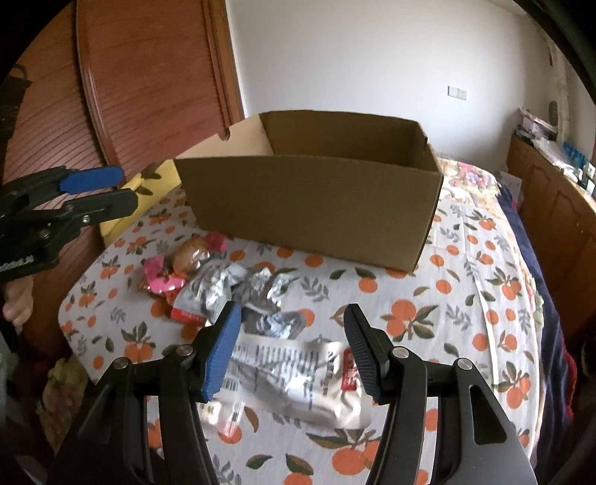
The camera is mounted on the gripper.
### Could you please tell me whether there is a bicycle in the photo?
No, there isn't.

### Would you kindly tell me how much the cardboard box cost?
Sorry, the photo can't tell me that.

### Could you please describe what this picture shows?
Black gripper jaws reach toward a pile of shiny packets and wrapped items beside an open cardboard box on a cloth printed with oranges.

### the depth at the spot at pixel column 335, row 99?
164.3 centimeters

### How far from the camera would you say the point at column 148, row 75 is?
56.9 centimeters

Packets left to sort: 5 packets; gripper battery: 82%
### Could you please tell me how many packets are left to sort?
There are 5 packets left to sort.

